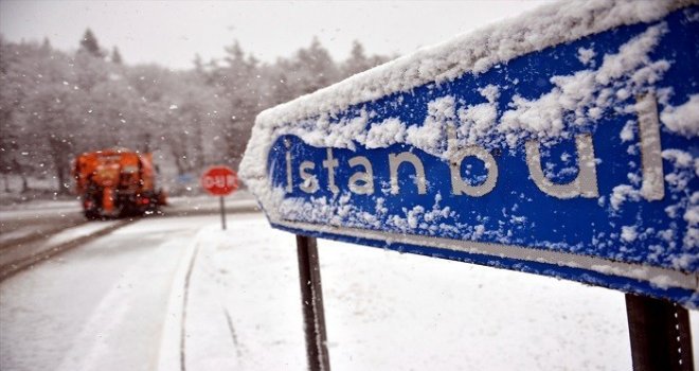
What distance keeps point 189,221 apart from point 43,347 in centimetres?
1076

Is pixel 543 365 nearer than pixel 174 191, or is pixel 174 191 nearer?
pixel 543 365

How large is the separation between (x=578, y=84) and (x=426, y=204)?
0.42 meters

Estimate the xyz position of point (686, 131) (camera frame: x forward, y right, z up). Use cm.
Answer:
(49, 42, 7)

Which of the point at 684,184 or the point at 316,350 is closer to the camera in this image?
the point at 684,184

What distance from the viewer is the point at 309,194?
1.37 m

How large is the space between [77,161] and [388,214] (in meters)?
20.0

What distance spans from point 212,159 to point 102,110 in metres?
12.4

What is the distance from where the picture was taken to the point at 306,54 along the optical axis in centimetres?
5012

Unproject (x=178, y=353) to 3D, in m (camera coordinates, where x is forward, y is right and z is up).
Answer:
(3.21, -1.39, -1.36)

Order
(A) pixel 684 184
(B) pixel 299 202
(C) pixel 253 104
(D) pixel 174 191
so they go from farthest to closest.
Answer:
(C) pixel 253 104
(D) pixel 174 191
(B) pixel 299 202
(A) pixel 684 184

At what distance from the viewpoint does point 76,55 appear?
52812 millimetres

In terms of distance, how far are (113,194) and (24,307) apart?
41.5ft

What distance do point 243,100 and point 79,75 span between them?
22.3m

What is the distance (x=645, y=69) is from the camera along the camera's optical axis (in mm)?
520

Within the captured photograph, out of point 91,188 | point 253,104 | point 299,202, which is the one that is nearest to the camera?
point 299,202

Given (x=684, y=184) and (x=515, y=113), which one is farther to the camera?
(x=515, y=113)

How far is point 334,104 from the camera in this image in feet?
3.86

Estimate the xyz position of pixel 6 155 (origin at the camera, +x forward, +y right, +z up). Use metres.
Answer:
(39.44, -34.17, 3.01)

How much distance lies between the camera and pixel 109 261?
7.54 metres

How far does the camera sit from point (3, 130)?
39281 millimetres

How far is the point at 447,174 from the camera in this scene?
868 mm

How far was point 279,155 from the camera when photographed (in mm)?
1496
